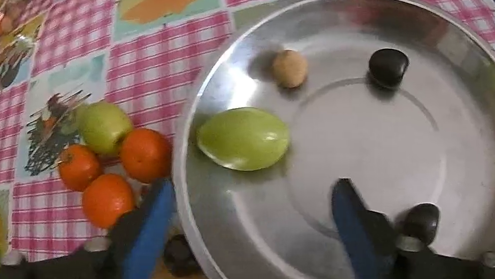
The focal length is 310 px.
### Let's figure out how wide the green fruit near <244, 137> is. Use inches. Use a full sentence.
The span of the green fruit near <244, 137> from edge to edge is 1.5 in.

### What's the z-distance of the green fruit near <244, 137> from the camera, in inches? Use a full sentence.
Relative to the camera, the green fruit near <244, 137> sits at a depth of 6.8 in.

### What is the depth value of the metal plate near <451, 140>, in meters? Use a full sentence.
The z-distance from the camera to the metal plate near <451, 140> is 0.178 m.

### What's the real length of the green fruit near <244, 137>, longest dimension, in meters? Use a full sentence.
In the real world, the longest dimension of the green fruit near <244, 137> is about 0.056 m.

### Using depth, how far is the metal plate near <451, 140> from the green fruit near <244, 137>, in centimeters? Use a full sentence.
Between the metal plate near <451, 140> and the green fruit near <244, 137>, the distance is 14.3 cm.

